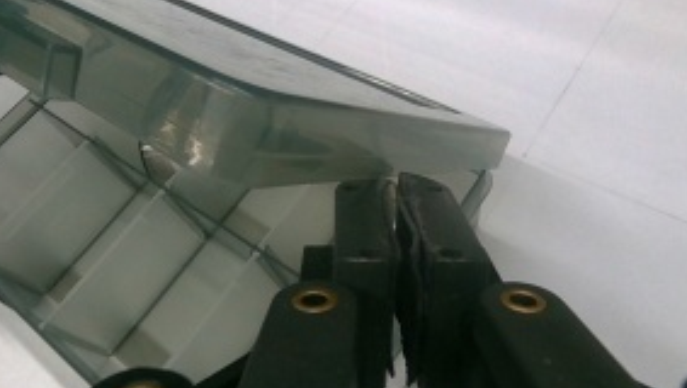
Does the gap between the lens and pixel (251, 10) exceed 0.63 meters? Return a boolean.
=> false
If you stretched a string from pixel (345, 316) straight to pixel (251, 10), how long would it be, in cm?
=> around 26 centimeters
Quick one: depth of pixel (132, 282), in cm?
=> around 20 centimeters
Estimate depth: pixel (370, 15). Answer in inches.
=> around 11 inches
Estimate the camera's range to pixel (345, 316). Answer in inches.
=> around 3 inches
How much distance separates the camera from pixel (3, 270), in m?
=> around 0.21 meters
